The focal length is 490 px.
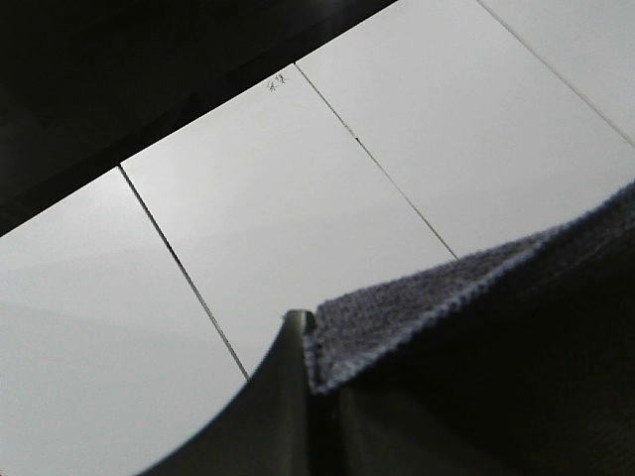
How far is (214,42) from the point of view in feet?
6.737

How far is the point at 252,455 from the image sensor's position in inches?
2.46

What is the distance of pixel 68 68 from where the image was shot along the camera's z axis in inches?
77.11

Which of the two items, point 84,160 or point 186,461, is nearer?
point 186,461

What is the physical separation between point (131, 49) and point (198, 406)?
5.535 feet

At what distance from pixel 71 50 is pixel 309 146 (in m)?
1.516

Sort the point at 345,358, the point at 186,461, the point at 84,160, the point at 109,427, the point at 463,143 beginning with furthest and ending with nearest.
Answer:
1. the point at 84,160
2. the point at 463,143
3. the point at 109,427
4. the point at 345,358
5. the point at 186,461

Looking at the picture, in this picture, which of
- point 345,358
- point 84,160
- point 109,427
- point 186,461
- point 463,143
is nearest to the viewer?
point 186,461

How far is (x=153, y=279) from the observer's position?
0.815 m

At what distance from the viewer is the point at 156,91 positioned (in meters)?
2.018

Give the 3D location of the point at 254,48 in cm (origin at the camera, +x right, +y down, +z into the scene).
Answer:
(-25.8, -70.8, 206.8)

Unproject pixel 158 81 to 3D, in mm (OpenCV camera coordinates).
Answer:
(-646, -552, 2020)

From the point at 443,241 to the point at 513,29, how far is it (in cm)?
48.1

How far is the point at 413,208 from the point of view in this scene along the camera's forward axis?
86.1cm

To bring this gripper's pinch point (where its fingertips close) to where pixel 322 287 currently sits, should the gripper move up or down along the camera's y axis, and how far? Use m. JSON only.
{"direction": "down", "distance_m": 0.086}

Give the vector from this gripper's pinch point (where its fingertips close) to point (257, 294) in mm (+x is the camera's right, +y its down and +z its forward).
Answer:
(-96, 97, 687)

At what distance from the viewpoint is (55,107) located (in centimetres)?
194.1

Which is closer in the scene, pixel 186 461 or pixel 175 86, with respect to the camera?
pixel 186 461

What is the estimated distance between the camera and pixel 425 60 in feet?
3.188

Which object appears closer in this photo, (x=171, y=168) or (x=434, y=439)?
(x=434, y=439)

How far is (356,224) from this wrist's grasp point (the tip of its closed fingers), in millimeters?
735

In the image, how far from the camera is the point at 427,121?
92.3cm

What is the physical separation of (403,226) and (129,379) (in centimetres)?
50.4

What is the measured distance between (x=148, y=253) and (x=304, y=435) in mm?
814

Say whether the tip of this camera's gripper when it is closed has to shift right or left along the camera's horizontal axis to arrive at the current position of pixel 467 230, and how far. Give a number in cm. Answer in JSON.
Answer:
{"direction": "right", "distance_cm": 26.2}

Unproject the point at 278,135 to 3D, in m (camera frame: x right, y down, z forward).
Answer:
(-0.070, -0.152, 0.919)
